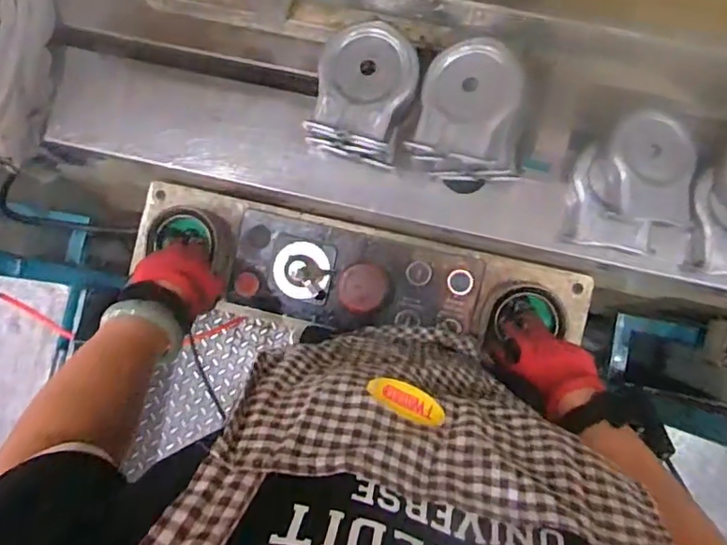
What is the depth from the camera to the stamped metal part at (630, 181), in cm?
61.3
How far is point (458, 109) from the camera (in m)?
0.55
